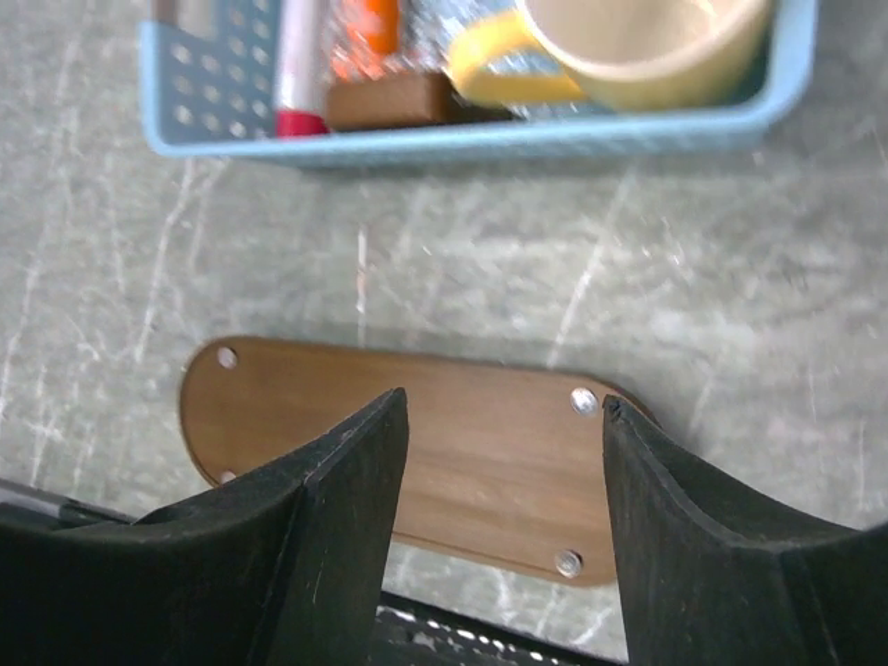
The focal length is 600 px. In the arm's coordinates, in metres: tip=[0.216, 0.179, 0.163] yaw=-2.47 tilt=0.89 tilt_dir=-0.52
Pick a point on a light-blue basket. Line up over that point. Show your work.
Light-blue basket: at (208, 114)
Where the gripper would land: (647, 351)
Error right in the picture ≈ -0.216 m
Error up in the picture ≈ 0.121 m
Picture right, in the arm's axes = (cos(yaw), sin(yaw)) = (cos(-2.47), sin(-2.47)) = (-0.783, -0.622)
Picture up, in the arm's axes = (-sin(yaw), cos(yaw)) = (0.622, -0.783)
Move = error right · picture right + error up · picture up = -0.216 · (-0.783, -0.622) + 0.121 · (0.622, -0.783) = (0.244, 0.040) m
Goal = tip + move = (0.216, 0.179) + (0.244, 0.040) = (0.460, 0.219) m
Length of the move = √(0.244² + 0.040²) = 0.247 m
Already lined up (within 0.02 m)? 0.247 ≥ 0.02, so no
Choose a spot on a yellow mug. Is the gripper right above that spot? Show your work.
Yellow mug: at (641, 68)
Where the gripper would land: (647, 351)
Error right in the picture ≈ 0.023 m
Error up in the picture ≈ 0.094 m
Picture right, in the arm's axes = (cos(yaw), sin(yaw)) = (cos(-2.47), sin(-2.47)) = (-0.783, -0.622)
Picture up, in the arm's axes = (-sin(yaw), cos(yaw)) = (0.622, -0.783)
Move = error right · picture right + error up · picture up = 0.023 · (-0.783, -0.622) + 0.094 · (0.622, -0.783) = (0.040, -0.088) m
Goal = tip + move = (0.216, 0.179) + (0.040, -0.088) = (0.256, 0.091) m
Length of the move = √(0.040² + (-0.088)²) = 0.097 m
Lined up (within 0.02 m)? 0.097 ≥ 0.02, so no
